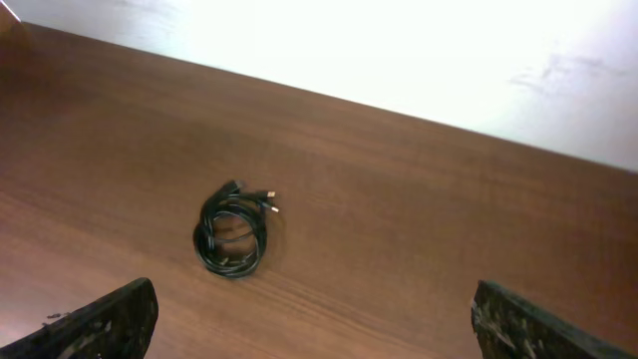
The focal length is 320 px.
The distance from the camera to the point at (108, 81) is 72.8 cm.
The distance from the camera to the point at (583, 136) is 56.1 cm.
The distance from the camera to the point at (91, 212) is 56.5 cm.
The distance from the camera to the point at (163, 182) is 59.3 cm.
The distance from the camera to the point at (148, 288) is 9.2 cm.
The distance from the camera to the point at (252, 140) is 63.8 cm.
